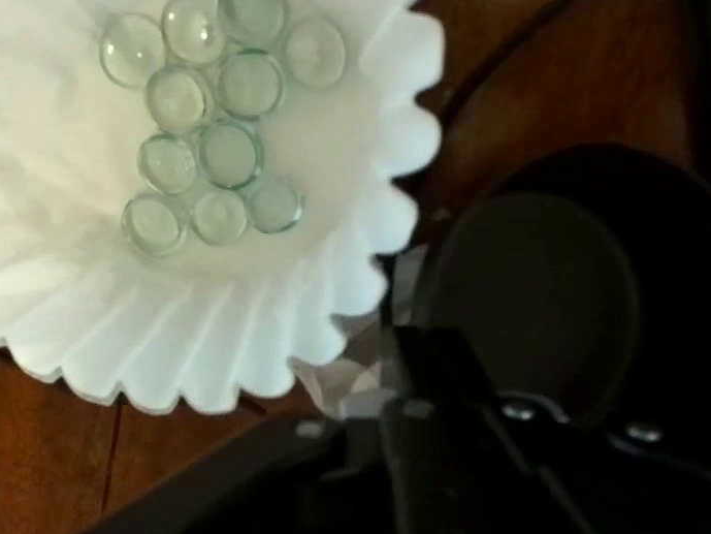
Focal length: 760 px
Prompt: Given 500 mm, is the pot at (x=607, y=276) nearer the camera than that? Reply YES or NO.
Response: YES.

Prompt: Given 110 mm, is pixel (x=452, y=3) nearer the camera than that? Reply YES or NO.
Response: NO.

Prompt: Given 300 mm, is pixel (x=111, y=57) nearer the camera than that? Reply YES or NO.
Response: YES.

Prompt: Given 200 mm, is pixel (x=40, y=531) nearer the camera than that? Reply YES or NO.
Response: NO.

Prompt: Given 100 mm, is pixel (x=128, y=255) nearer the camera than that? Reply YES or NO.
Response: NO.

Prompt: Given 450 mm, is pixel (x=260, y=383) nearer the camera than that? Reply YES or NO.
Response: YES.

